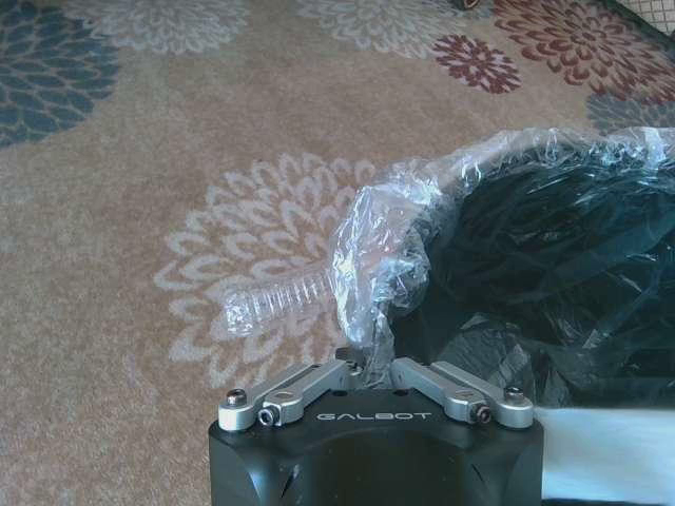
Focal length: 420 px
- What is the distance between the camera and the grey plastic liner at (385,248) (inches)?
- Approx. 6.8 inches.
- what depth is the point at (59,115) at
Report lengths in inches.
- Approx. 24.5 inches.
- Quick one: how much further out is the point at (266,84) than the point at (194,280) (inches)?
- Approx. 9.1 inches.
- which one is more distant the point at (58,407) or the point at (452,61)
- The point at (452,61).
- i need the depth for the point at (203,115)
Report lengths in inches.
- Approx. 26.9 inches.
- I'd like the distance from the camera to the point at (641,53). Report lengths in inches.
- Approx. 46.0 inches.
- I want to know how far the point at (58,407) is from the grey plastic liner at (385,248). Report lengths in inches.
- Approx. 16.8 inches.
